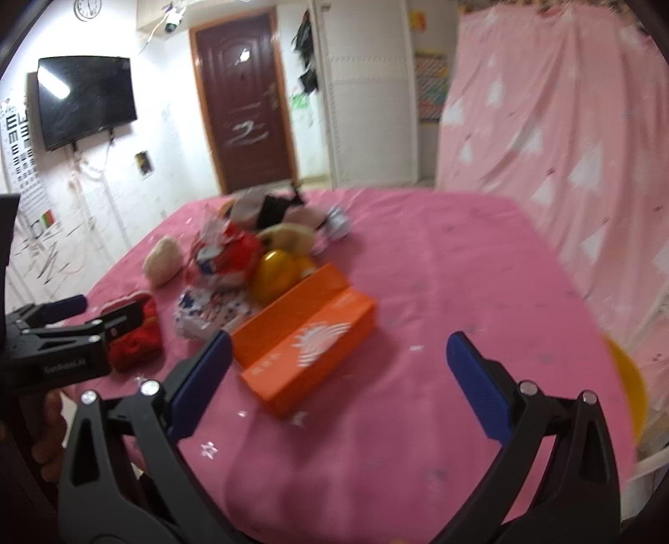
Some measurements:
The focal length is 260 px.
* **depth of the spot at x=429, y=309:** 17.9 cm
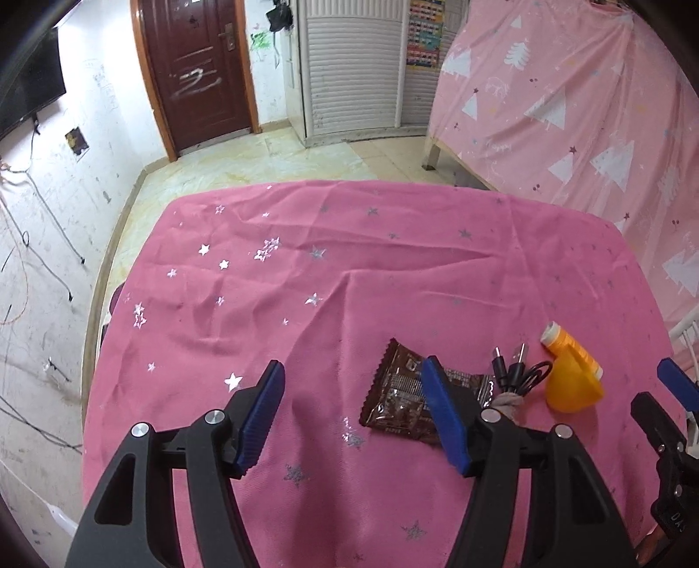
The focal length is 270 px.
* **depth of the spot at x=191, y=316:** 15.3 cm
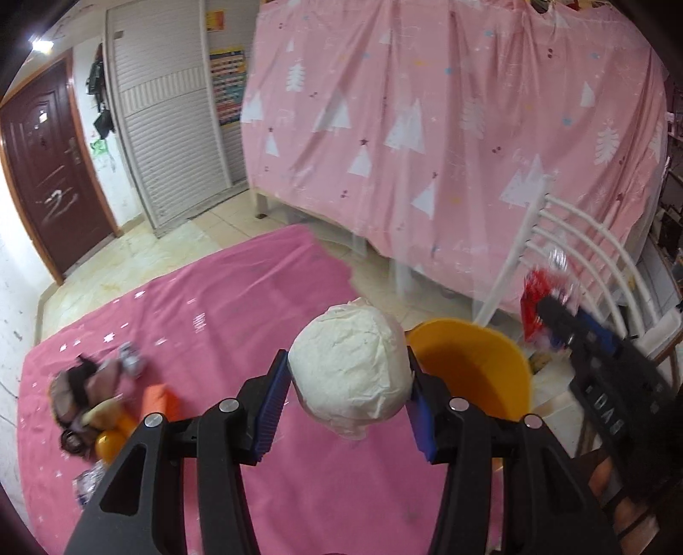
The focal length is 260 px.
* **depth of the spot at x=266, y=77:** 104.9 cm
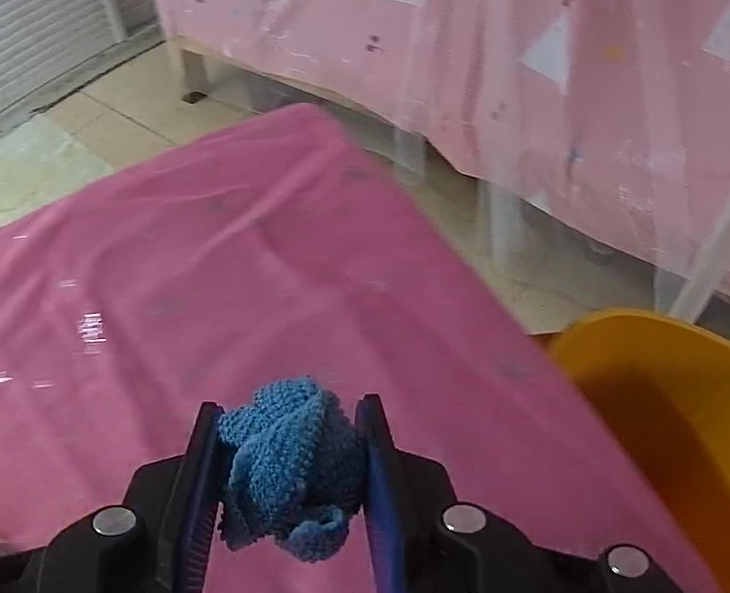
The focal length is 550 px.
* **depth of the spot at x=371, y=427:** 10.6 cm
